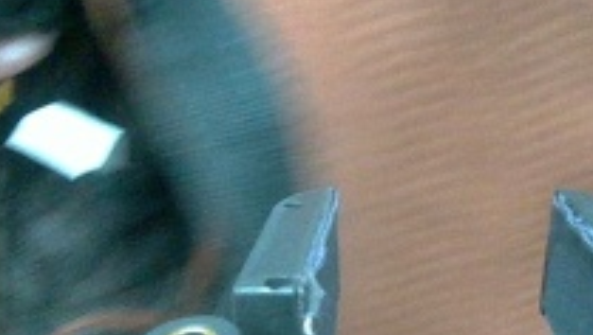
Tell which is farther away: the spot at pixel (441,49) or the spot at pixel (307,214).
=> the spot at pixel (441,49)
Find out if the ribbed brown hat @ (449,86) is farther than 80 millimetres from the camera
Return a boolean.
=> true
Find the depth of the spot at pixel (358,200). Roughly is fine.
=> 161 millimetres
